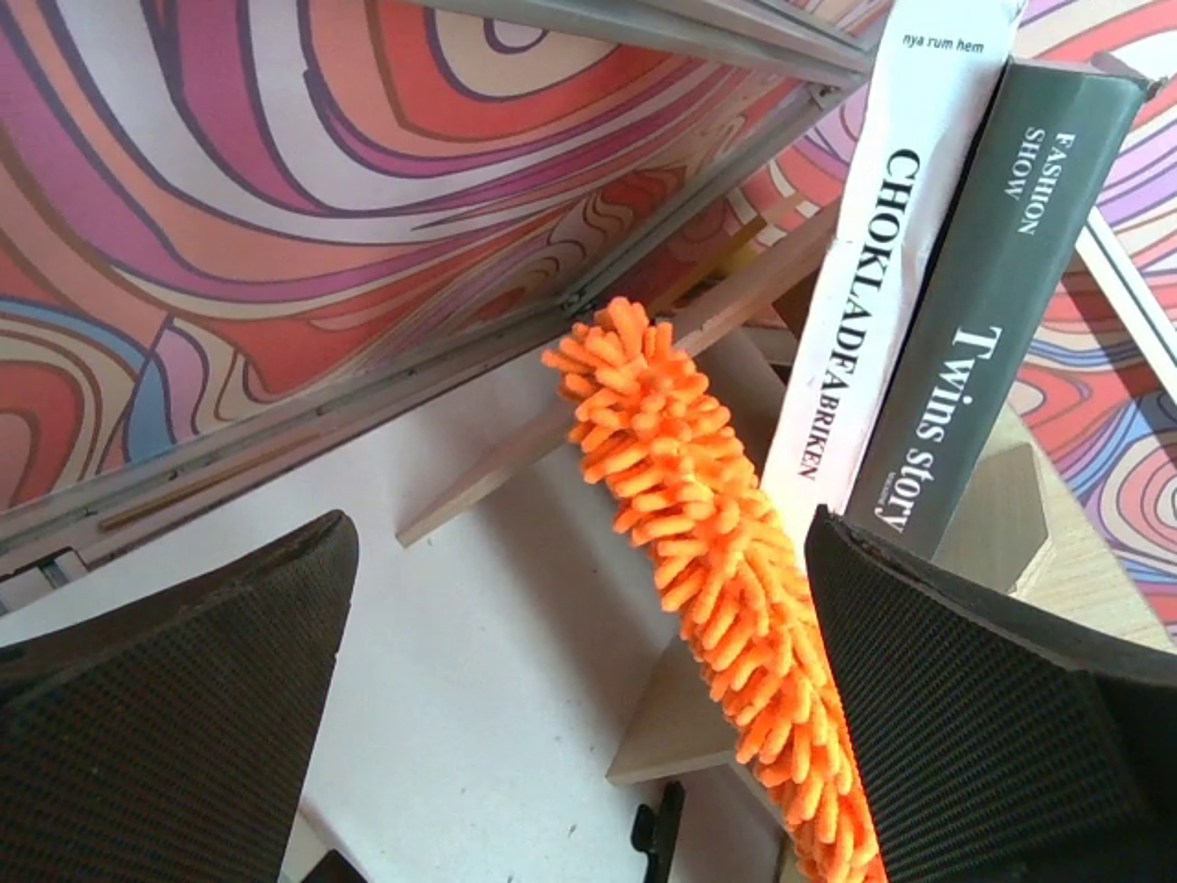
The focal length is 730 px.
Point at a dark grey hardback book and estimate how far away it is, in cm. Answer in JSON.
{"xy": [1056, 127], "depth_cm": 21.7}
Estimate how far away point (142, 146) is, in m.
0.223
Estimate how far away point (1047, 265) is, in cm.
23.6
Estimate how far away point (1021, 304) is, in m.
0.245
